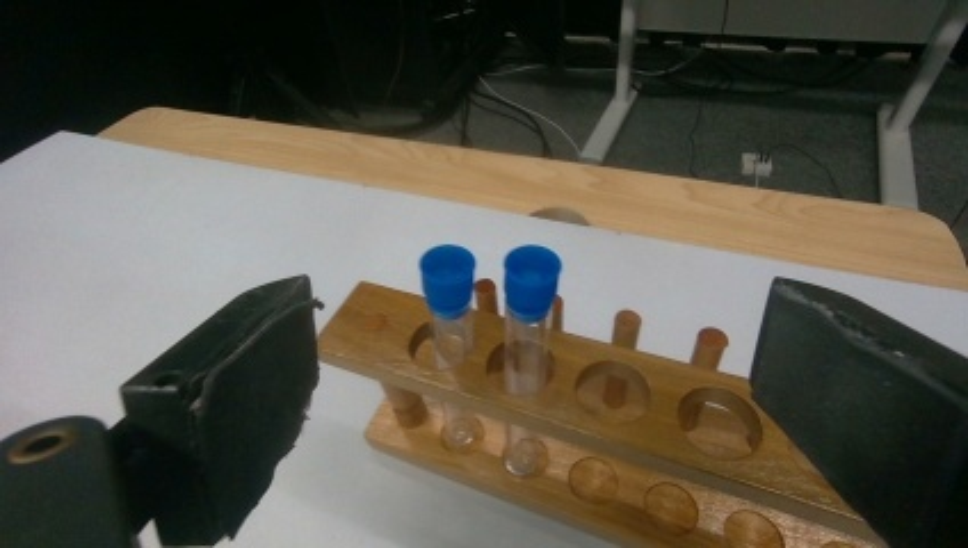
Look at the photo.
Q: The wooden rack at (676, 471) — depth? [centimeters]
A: 14.2
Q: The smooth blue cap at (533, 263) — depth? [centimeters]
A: 14.0
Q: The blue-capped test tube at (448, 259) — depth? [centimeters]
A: 14.6
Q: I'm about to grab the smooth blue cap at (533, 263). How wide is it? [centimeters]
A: 1.4
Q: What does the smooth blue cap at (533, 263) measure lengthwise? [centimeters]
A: 2.2
